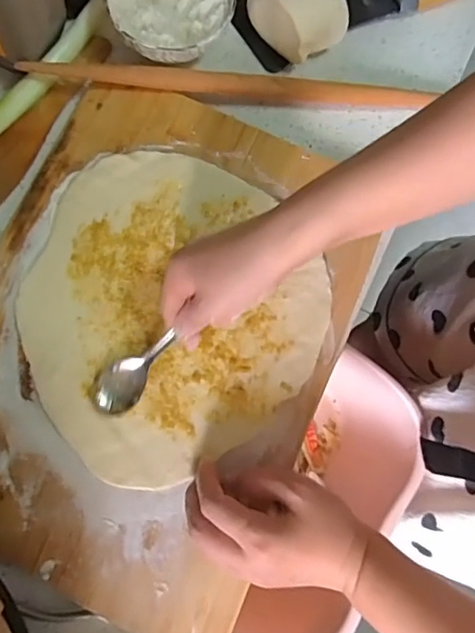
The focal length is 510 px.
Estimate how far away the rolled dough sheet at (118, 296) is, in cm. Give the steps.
Edges: (165, 151), (165, 490)
Real span ~ 28.9 cm
Span in pixels = 490 - 151 = 339 px
Distance = focal length * real span / span in pixels = 510 * 28.9 / 339 = 43.5 cm
